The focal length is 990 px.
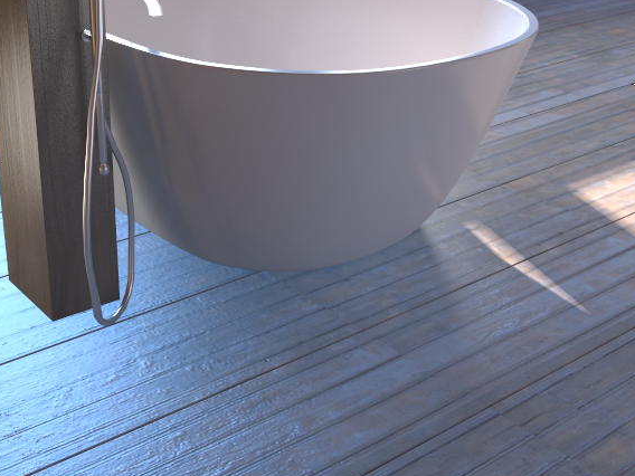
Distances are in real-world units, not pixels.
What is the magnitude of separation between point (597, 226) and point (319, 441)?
1.36 metres

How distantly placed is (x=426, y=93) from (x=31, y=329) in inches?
43.3

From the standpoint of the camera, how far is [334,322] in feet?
8.12

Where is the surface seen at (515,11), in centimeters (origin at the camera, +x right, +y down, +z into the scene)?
(54, -62, 273)

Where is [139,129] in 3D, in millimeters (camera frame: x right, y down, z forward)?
(-449, -275, 2465)

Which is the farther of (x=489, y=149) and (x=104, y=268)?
(x=489, y=149)

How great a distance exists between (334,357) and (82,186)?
2.37 feet

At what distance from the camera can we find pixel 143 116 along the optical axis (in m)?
2.42

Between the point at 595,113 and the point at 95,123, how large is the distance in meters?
2.35

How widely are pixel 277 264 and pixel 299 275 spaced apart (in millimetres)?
104

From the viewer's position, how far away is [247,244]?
8.32ft

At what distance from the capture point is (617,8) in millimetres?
5675

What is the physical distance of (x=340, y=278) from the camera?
8.80 ft

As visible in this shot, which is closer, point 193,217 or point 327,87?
point 327,87

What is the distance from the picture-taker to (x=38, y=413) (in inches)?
82.2

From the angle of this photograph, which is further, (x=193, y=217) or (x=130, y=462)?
(x=193, y=217)

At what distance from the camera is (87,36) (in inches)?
85.8

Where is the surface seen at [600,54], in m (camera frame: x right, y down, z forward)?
(1.34, -0.88, 4.79)

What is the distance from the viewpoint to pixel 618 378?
7.58ft

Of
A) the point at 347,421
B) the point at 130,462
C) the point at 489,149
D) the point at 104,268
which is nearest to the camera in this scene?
the point at 130,462

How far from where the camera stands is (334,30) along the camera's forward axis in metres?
3.36

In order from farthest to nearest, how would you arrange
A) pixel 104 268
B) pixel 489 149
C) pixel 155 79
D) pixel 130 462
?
1. pixel 489 149
2. pixel 104 268
3. pixel 155 79
4. pixel 130 462

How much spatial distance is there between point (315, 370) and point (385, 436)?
270mm
